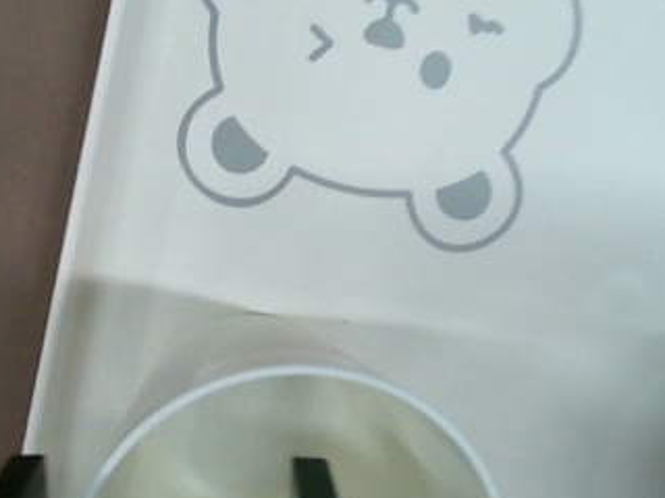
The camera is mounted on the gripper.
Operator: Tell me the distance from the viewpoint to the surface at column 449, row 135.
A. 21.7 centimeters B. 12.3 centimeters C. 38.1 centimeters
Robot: A
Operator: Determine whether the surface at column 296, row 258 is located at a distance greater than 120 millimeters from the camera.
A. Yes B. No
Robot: A
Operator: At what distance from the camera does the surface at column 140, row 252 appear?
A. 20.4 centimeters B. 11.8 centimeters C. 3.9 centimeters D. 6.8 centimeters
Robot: A
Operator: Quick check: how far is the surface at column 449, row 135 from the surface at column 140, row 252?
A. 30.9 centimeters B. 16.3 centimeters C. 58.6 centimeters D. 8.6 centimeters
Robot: D
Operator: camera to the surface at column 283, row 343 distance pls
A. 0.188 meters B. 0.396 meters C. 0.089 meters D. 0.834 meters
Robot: A
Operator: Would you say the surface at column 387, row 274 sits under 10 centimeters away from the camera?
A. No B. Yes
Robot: A
